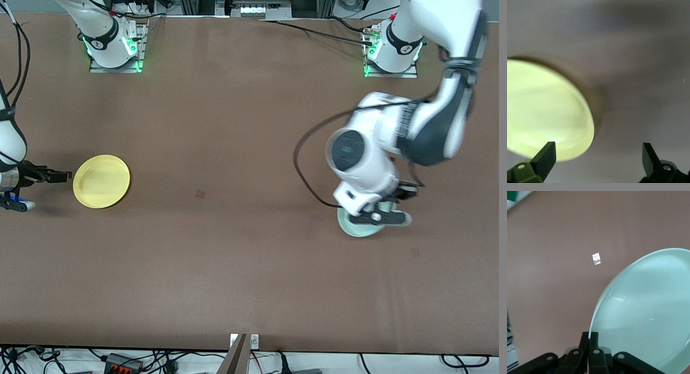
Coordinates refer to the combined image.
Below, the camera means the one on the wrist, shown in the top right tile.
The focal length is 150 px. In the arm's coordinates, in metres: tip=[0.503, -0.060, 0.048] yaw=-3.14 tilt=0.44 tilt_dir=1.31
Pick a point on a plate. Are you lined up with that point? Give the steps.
Plate: pixel (533, 110)
Spot straight below the gripper: (606, 113)
Offset right in the image ≈ -0.112 m
Offset up in the image ≈ -0.003 m
Image right, in the arm's axes = (cos(yaw), sin(yaw)) = (cos(-3.14), sin(-3.14)) = (-1.000, -0.002)
Image up, in the arm's axes = (-sin(yaw), cos(yaw)) = (0.002, -1.000)
Move = offset right * image right + offset up * image up = -0.112 * (-1.000, -0.002) + (-0.003) * (0.002, -1.000) = (0.112, 0.003) m
New position = tip + move = (0.503, -0.060) + (0.112, 0.003) = (0.615, -0.057) m
Distance to move = sqrt(0.112^2 + 0.003^2) = 0.112 m
Lined up (within 0.02 m)? 0.112 >= 0.02, so no
